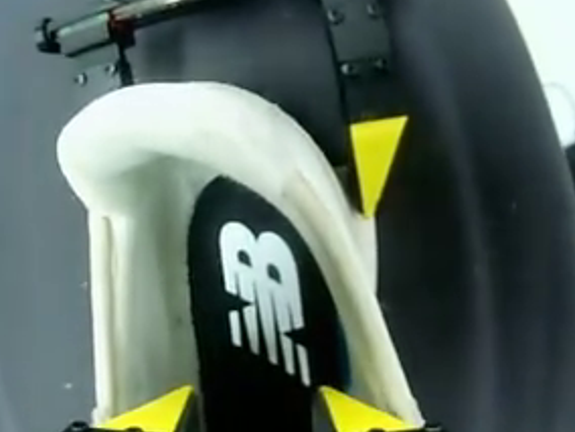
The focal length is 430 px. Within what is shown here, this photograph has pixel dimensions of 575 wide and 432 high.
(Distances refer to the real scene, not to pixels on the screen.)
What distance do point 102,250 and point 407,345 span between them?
0.129m

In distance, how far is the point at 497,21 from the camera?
179 mm

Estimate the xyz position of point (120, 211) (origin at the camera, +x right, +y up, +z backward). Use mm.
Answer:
(-44, 1, -107)

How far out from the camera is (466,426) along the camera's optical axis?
0.164 meters

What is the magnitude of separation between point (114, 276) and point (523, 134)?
17.7 cm

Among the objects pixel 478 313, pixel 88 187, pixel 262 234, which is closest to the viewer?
pixel 88 187

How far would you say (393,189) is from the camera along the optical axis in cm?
18.0

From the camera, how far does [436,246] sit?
0.573 ft

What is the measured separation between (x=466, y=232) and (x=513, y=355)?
60mm

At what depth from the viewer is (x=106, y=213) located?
0.105 meters

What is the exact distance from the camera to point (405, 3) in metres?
0.187

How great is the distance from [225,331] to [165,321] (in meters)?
0.023

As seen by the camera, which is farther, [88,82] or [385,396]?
[88,82]

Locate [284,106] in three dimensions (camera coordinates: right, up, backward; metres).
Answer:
(-0.001, 0.050, -0.190)

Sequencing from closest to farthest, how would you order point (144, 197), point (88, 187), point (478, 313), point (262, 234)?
1. point (88, 187)
2. point (144, 197)
3. point (262, 234)
4. point (478, 313)

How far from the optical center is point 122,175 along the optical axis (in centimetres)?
9.7

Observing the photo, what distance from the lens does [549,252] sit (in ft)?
0.545

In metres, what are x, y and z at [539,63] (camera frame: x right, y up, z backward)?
(0.632, 0.379, -0.887)

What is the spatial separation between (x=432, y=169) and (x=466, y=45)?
6.5 centimetres

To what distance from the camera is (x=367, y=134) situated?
0.471ft

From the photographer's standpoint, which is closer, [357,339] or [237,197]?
[357,339]

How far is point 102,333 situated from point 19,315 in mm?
145

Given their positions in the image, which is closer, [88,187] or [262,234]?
[88,187]
